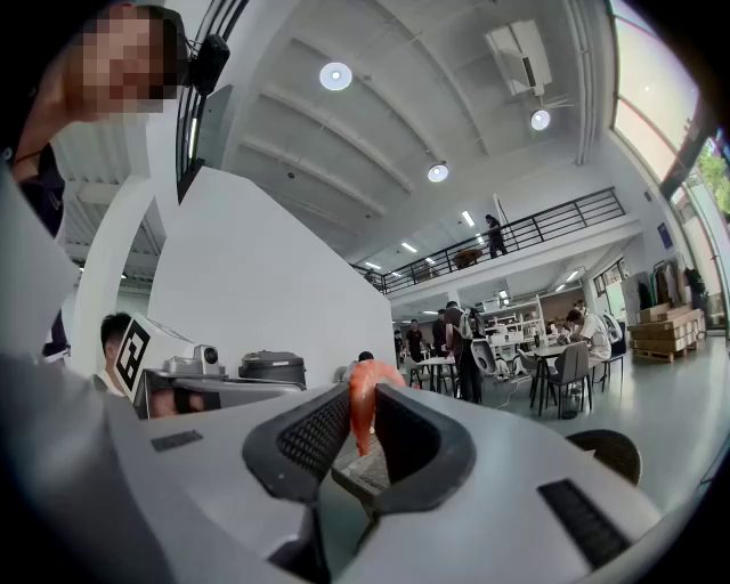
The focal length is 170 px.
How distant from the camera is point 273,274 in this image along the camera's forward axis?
5.708 feet

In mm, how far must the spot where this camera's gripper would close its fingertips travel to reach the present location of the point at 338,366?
2253

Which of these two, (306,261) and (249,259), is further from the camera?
(306,261)

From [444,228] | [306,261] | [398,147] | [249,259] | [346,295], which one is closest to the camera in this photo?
[249,259]

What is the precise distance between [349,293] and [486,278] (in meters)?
3.047

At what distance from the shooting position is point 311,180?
370.2 centimetres

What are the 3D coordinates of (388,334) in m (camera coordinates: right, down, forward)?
(0.433, 0.788, 3.225)

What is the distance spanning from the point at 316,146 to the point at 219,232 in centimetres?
315.5

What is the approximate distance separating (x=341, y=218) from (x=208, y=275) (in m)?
4.368

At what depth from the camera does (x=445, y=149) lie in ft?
10.477

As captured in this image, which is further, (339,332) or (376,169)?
(376,169)

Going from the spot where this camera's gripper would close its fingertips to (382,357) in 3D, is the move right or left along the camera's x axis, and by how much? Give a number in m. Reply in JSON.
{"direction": "right", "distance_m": 0.306}

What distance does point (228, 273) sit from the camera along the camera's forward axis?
1350 mm

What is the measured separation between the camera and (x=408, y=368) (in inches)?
100.40

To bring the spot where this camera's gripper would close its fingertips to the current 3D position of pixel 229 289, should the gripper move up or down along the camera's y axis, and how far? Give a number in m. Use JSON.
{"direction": "up", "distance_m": 0.094}

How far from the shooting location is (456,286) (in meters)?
3.795

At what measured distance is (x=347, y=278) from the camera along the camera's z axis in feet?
8.861

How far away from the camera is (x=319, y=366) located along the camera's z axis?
192.5 centimetres

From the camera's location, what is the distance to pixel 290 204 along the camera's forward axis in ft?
13.689

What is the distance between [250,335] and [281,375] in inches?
20.69

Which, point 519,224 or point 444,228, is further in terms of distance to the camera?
point 444,228

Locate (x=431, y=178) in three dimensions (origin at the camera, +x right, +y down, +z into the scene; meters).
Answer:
(1.455, -2.542, 3.260)

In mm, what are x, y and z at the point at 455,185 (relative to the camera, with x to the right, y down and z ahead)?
(2445, -2947, 3931)

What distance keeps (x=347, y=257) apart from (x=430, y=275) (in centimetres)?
314.2

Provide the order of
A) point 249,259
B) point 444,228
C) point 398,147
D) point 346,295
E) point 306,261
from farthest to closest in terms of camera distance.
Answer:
1. point 444,228
2. point 398,147
3. point 346,295
4. point 306,261
5. point 249,259

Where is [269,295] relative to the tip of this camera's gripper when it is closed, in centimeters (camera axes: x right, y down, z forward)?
(-98.3, -2.8, 154.2)

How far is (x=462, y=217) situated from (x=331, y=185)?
3.976 m
